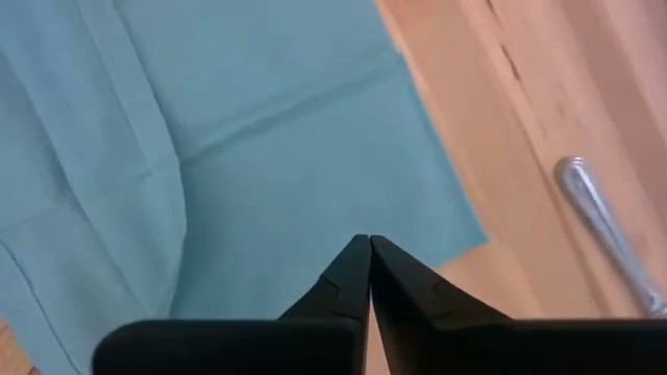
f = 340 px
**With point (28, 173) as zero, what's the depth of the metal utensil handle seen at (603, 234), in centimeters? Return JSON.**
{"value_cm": 4.9}

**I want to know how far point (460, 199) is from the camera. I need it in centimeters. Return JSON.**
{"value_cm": 19.4}

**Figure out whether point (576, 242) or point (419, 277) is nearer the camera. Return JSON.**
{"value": "point (419, 277)"}

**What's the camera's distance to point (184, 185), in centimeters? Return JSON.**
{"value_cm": 17.1}

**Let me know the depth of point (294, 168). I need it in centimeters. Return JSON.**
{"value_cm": 17.9}

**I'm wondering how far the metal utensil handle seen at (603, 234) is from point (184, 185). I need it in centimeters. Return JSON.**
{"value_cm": 24.8}

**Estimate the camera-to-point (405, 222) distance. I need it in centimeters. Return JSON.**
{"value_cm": 18.9}

